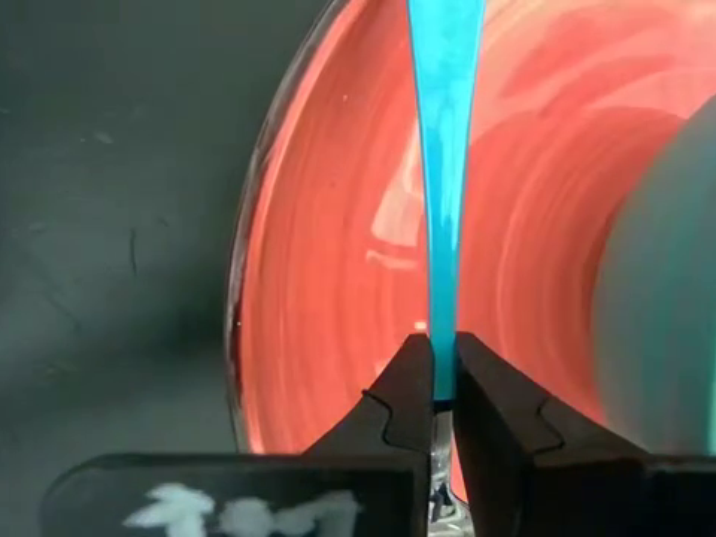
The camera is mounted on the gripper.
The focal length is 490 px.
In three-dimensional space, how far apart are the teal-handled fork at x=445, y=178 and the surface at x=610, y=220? 0.085m
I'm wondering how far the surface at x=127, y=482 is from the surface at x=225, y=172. 0.099m
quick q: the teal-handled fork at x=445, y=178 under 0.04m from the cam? no
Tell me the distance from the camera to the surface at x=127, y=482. 0.036m
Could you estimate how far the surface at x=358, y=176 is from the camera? 0.121m
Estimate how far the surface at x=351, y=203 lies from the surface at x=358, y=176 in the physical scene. 0.007m
